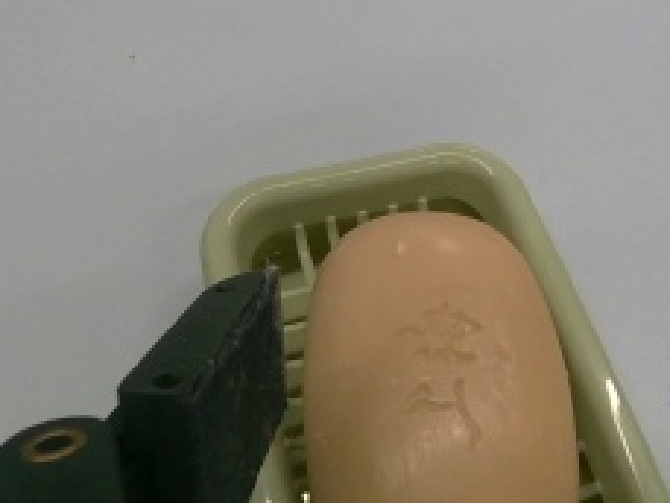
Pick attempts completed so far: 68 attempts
Along the viewing direction, how far away is pixel <124, 244>?
Answer: about 0.197 m
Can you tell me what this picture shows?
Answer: A dark gripper finger is beside an orange-tan bar of soap resting in a pale green slatted dish on a plain light surface.
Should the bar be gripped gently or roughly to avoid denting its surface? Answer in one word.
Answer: Gently
I'd like the distance from the camera to the pale green soap dish at <232, 217>.
Answer: about 0.163 m
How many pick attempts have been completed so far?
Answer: So far, 68 attempts have been completed.
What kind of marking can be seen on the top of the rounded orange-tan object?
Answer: Engraved, partly worn characters
the depth at pixel <103, 59>?
Answer: about 0.235 m
